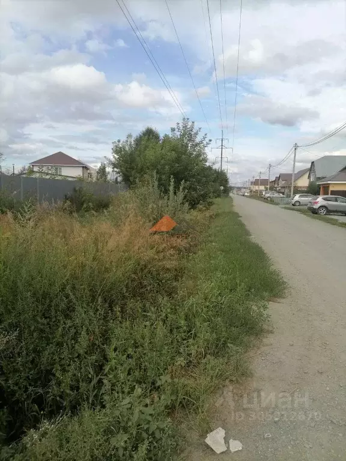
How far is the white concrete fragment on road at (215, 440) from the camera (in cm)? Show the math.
Edge pixels: (218, 427), (218, 454)
True size ≈ 18.8 cm
Size in the image = 454 - 427 = 27 px
Focal length ≈ 340 px
Depth = focal length × true size / size in the image = 340 × 18.8 / 27 = 236.7 cm
